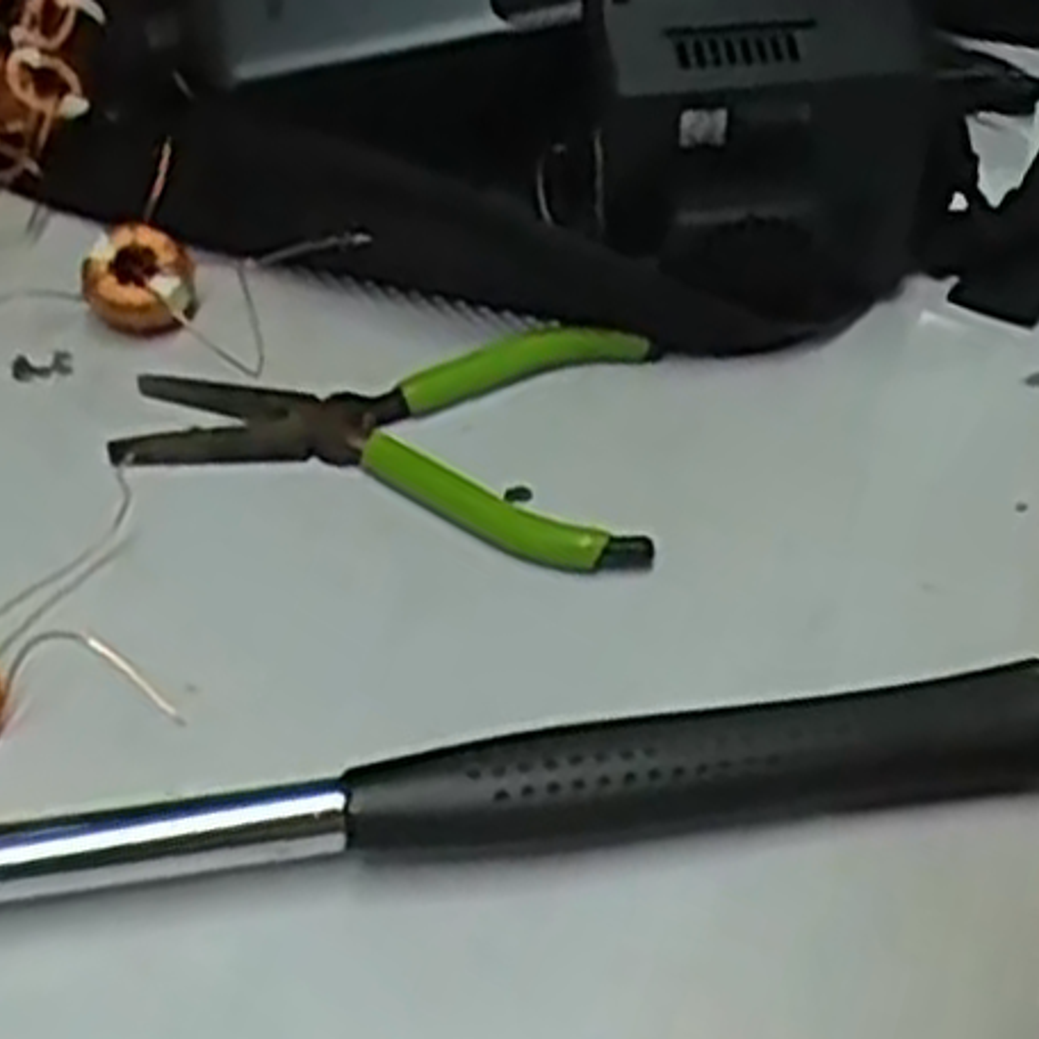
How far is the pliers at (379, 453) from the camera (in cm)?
37.9
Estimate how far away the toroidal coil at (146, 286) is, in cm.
39.7
